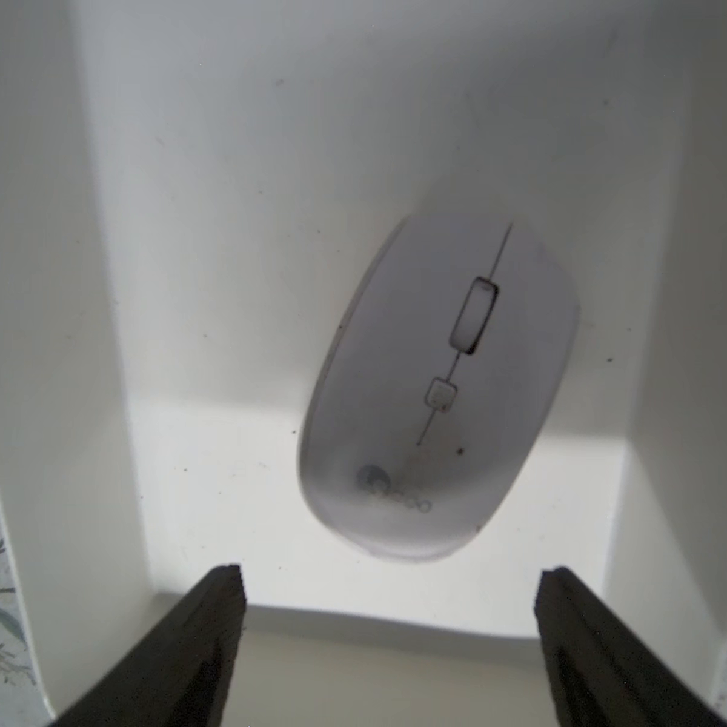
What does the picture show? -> A pale computer mouse lies in a white, open box, with two dark gripper fingers at the bottom edge.
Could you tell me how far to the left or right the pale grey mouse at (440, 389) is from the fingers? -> 0.9 centimetres to the right.
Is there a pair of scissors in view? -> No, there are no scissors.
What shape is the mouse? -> It is an elongated, rounded shape, a bit like an oval.
